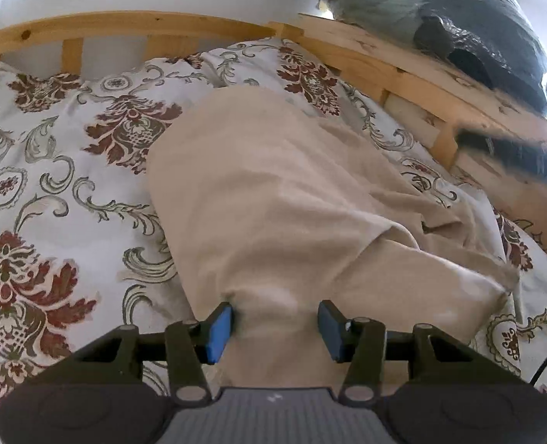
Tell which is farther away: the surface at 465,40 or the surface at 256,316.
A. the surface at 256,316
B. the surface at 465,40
B. the surface at 465,40
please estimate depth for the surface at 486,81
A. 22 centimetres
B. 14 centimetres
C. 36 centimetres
C. 36 centimetres
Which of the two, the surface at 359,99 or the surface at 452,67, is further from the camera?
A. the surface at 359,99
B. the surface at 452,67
A. the surface at 359,99
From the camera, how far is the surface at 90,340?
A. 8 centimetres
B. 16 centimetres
B. 16 centimetres
